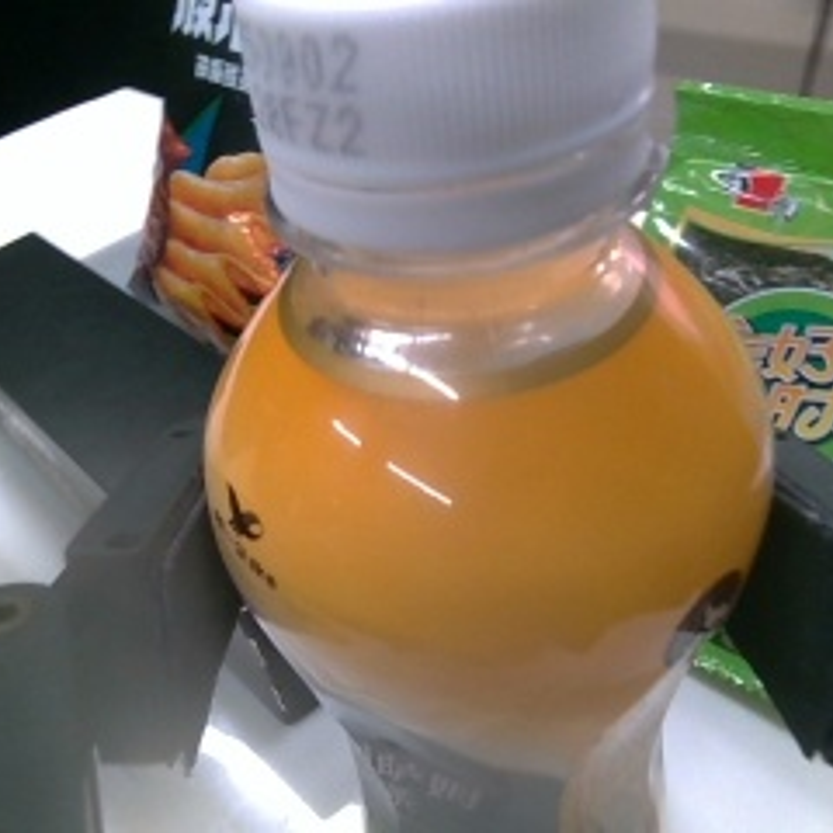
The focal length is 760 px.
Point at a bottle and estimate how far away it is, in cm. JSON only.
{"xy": [487, 446], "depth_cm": 6.1}
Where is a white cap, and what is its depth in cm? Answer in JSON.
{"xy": [449, 112], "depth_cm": 5.0}
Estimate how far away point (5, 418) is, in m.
0.235
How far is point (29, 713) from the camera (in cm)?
5.5
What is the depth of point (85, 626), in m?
0.071
